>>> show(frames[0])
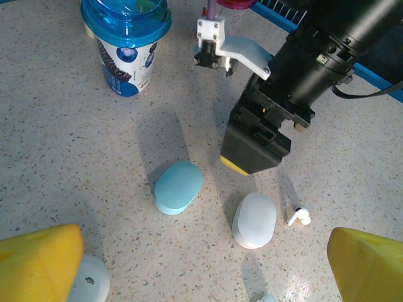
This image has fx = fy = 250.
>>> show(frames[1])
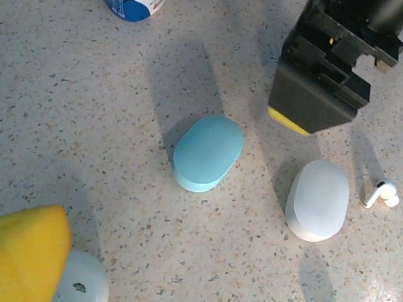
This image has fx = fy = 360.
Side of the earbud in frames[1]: right.
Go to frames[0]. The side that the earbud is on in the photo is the right.
